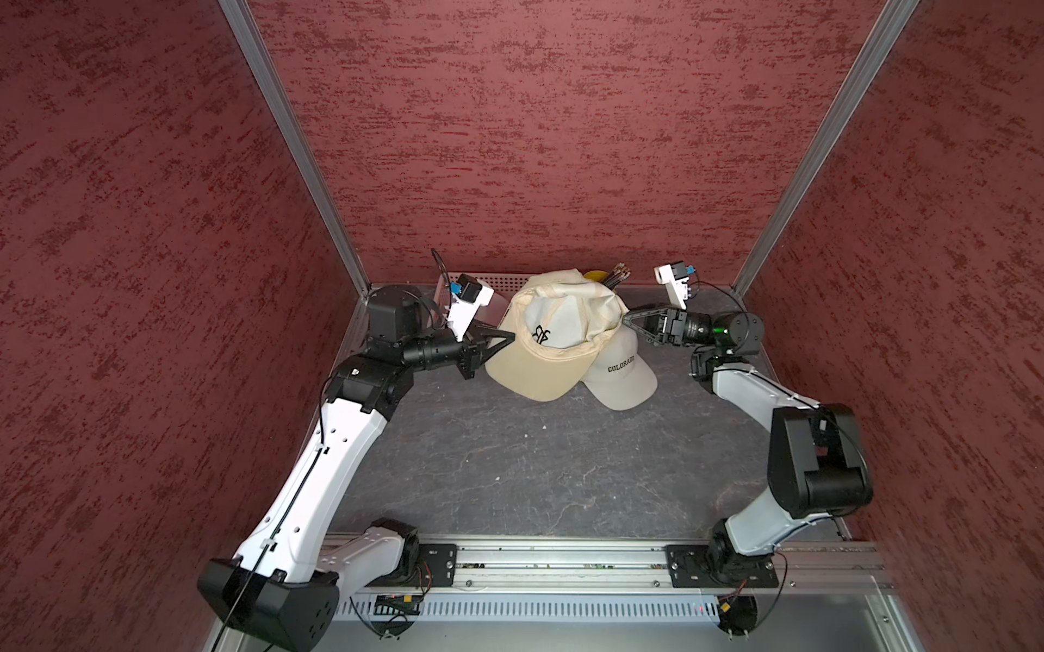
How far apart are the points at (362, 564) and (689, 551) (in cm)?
59.6
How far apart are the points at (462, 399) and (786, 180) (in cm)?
98.5
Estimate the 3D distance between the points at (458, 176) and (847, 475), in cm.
93.5
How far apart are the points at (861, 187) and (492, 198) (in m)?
0.817
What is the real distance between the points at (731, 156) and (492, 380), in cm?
78.3
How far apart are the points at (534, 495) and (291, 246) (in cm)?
78.5
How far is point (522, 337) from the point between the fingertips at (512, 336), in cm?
2.3
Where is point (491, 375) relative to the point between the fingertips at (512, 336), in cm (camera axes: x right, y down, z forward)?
-3.7, 6.8, 2.0
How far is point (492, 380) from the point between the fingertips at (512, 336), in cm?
9.1
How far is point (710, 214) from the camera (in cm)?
107.1
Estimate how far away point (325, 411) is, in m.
0.460
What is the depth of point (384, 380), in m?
0.477
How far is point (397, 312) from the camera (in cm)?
49.9
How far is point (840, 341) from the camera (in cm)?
87.0
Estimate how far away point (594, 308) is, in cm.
69.7
